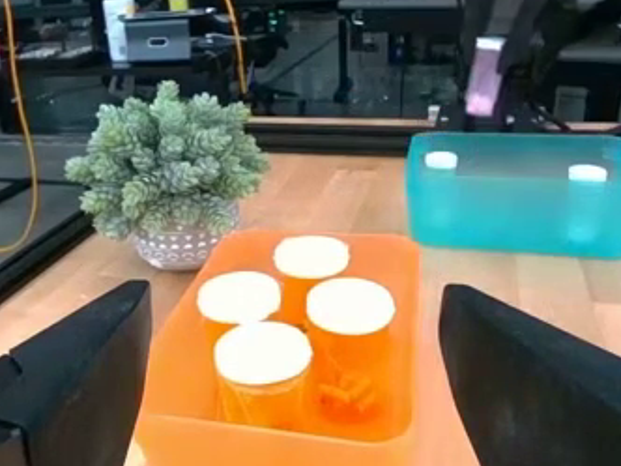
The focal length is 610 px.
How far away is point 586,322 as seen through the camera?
427mm

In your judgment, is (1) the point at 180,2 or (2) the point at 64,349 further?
(1) the point at 180,2

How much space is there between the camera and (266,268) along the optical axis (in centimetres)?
39.7

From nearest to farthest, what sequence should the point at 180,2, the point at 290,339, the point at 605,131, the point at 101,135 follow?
the point at 290,339, the point at 101,135, the point at 605,131, the point at 180,2

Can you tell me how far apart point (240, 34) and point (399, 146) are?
173.0cm

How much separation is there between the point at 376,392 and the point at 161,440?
12.2 centimetres

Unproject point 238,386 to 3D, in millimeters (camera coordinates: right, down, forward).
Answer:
(-33, 69, 272)

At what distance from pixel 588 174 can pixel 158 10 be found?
200.4 centimetres

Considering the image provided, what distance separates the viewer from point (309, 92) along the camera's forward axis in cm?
323.7

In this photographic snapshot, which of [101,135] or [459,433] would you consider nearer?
[459,433]

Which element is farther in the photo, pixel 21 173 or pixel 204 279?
pixel 21 173

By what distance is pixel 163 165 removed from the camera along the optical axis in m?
0.436

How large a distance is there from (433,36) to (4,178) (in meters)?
2.976

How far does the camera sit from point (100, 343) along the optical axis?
0.079 metres

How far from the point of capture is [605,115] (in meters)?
1.045

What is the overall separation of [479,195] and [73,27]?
2.354 metres

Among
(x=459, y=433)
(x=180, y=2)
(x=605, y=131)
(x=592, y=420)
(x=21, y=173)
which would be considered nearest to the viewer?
(x=592, y=420)

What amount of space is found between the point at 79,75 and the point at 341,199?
1.832m

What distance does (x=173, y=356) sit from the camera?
0.993ft

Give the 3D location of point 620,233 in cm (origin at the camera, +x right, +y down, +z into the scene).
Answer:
(24.0, -0.1, 50.0)

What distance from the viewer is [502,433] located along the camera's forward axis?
0.089 m

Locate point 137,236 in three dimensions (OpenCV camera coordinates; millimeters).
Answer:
(-139, 3, 474)

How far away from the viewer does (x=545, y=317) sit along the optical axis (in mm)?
435
